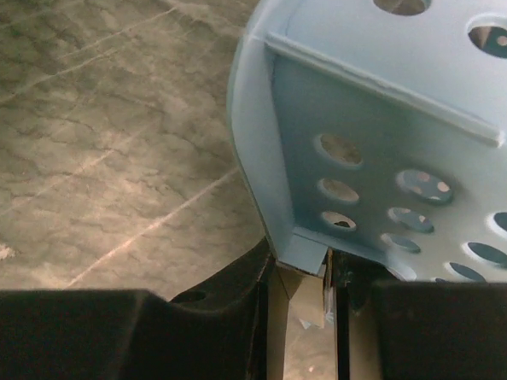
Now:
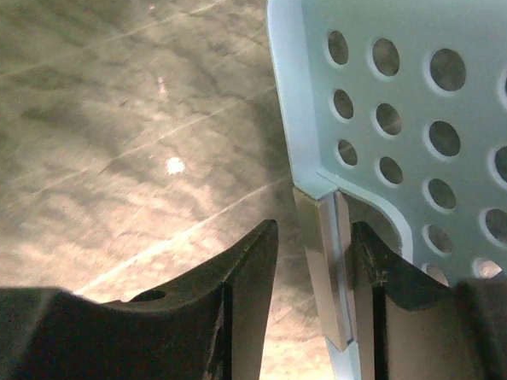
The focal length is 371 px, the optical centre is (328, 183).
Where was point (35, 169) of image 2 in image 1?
out of view
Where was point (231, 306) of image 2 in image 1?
on the gripper
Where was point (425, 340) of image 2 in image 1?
on the gripper
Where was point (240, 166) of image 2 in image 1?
[81, 237]
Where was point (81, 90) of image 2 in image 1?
out of view
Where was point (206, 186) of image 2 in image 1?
[46, 263]
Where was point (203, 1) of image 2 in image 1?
[2, 93]
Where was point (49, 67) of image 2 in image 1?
out of view
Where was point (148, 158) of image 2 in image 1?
out of view
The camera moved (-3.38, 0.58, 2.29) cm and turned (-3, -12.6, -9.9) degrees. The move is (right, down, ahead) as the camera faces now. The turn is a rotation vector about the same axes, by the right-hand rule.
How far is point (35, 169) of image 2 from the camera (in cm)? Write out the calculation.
Match in image 1: out of view, so can't triangulate
Depth ≈ 12.0 cm
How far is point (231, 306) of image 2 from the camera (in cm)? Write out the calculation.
Match in image 1: it moves with the camera, so can't triangulate
Depth ≈ 8.1 cm
